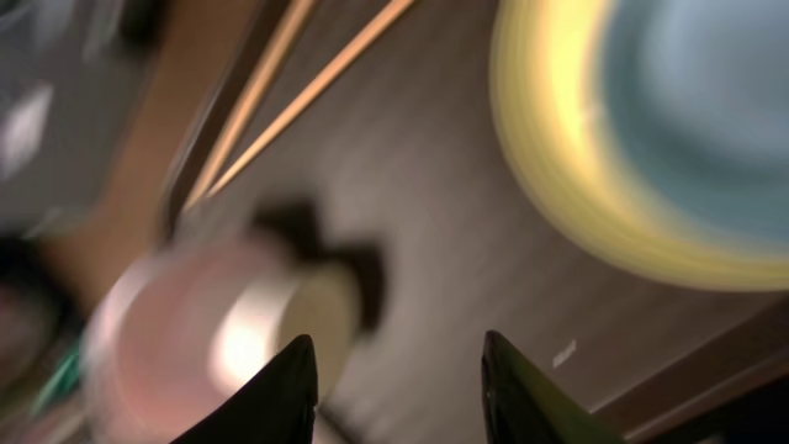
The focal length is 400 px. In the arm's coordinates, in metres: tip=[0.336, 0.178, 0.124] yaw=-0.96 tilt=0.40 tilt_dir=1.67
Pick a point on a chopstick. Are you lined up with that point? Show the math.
Chopstick: at (253, 152)
Where the gripper would land: (479, 230)
Gap right in the picture ~ -0.148 m
Gap up in the picture ~ 0.038 m
Picture right, in the arm's axes = (cos(yaw), sin(yaw)) = (cos(-0.96), sin(-0.96)) = (0.574, -0.819)
Picture up, in the arm's axes = (-sin(yaw), cos(yaw)) = (0.819, 0.574)
Move = gap right * picture right + gap up * picture up = -0.148 * (0.574, -0.819) + 0.038 * (0.819, 0.574) = (-0.054, 0.143) m
New position = tip + move = (0.336, 0.178) + (-0.054, 0.143) = (0.282, 0.321) m
Distance to move = sqrt((-0.054)**2 + 0.143**2) = 0.153 m
Lined up (within 0.02 m)? 0.153 >= 0.02, so no
